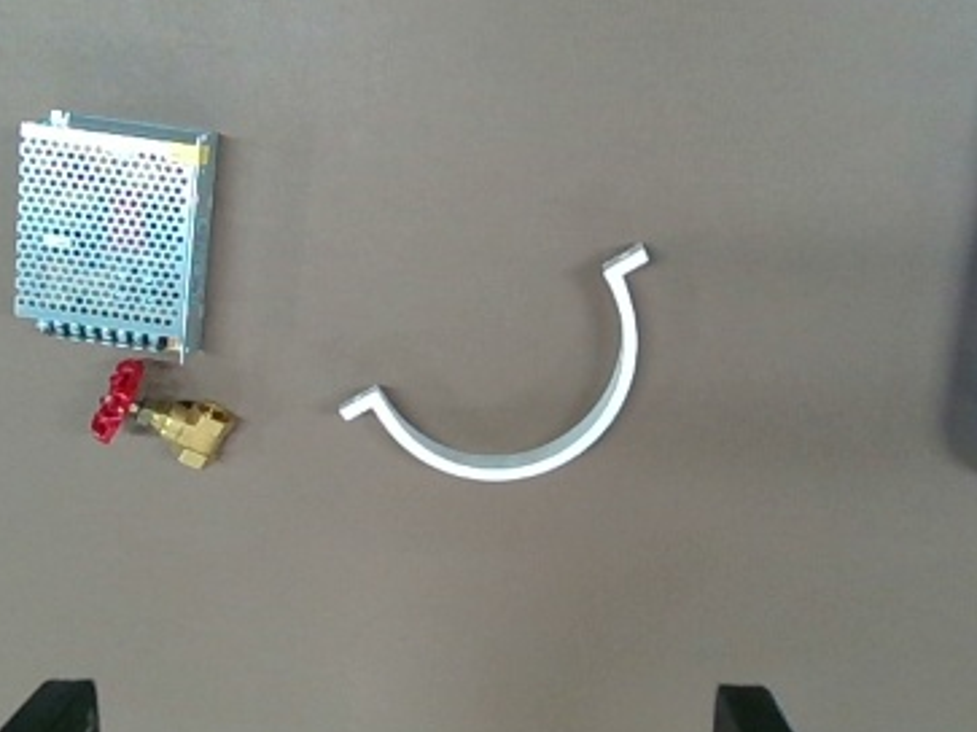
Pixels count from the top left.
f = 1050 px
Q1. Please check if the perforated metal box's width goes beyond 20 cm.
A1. No.

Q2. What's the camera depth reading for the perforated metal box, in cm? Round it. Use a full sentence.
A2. From the lens, the perforated metal box is about 58 cm away.

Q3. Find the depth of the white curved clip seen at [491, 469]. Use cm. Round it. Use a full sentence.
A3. From the viewpoint of this photo, the white curved clip seen at [491, 469] is 62 cm away.

